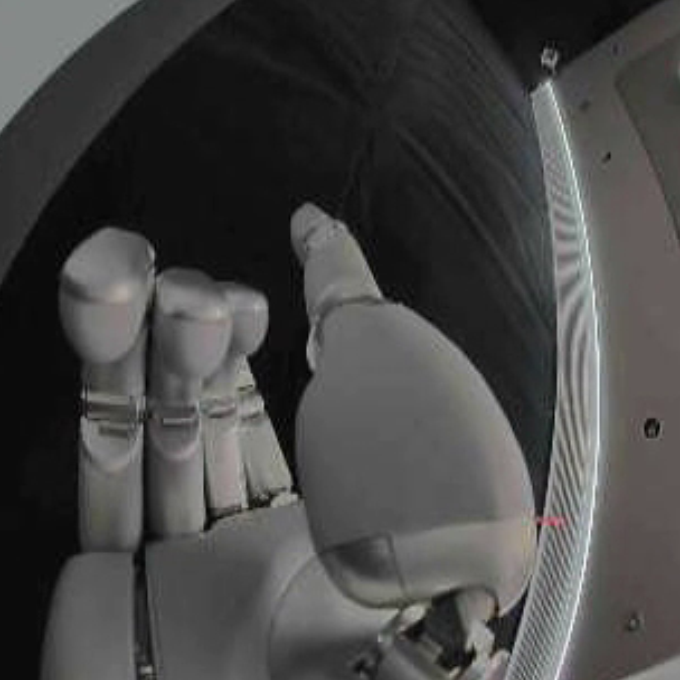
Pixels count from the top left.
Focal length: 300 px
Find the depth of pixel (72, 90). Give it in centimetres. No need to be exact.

~14cm

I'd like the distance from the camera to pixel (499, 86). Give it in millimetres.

~1601mm

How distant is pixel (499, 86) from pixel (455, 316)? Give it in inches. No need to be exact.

~64in

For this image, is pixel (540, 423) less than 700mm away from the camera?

No

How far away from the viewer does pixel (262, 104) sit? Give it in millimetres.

~655mm

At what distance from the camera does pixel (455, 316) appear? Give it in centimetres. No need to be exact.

~92cm

